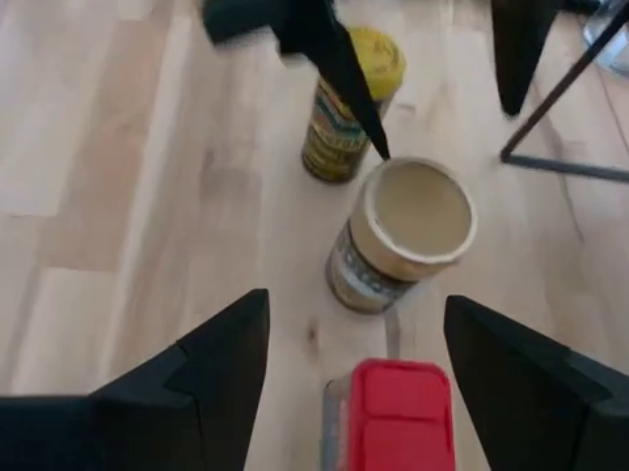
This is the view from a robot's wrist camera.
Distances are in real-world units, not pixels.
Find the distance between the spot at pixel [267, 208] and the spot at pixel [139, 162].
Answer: 3.9in.
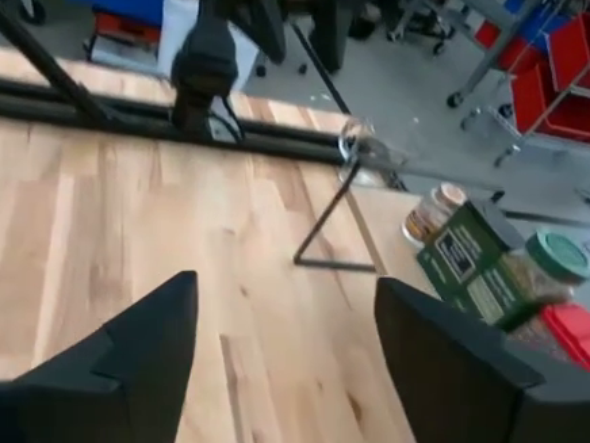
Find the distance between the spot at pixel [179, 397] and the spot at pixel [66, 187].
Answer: 20.1in.
